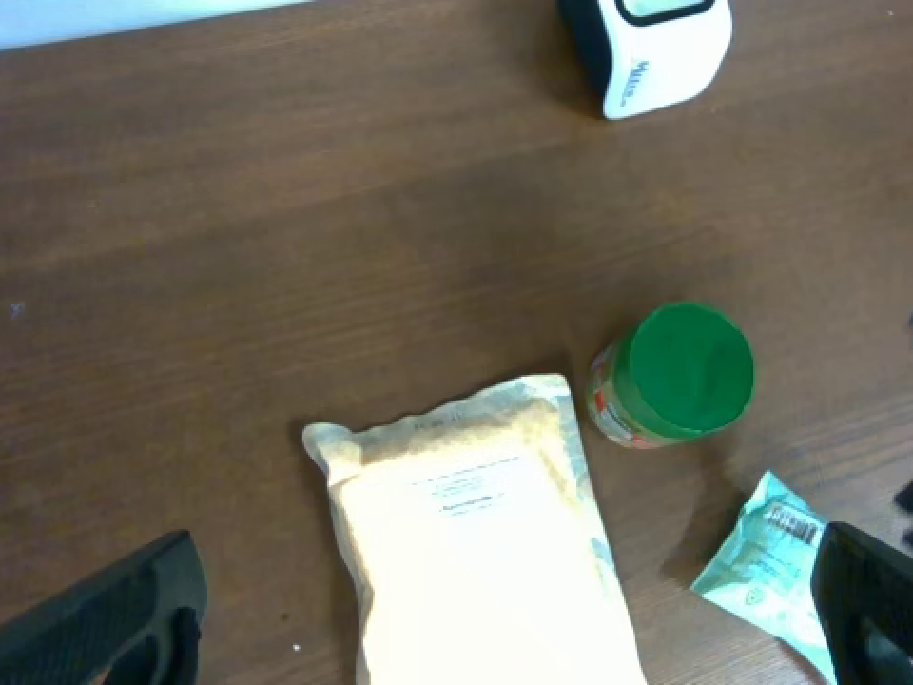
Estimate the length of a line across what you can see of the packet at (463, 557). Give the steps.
Physical size ≈ 13.3 cm
Opposite edges: (357, 582), (602, 525)
Size in pixels = √((602 − 357)² + (582 − 525)²) = 252 px
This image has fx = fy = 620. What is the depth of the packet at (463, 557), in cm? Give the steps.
Distance = focal length × physical size ÷ size in pixels = 620 × 13.3 ÷ 252 = 32.7 cm
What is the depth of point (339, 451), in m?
0.324
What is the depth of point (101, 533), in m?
0.316
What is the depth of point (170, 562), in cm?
8.7
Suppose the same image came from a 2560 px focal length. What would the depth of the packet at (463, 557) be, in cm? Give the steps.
Distance = focal length × physical size ÷ size in pixels = 2560 × 13.3 ÷ 252 = 135.1 cm
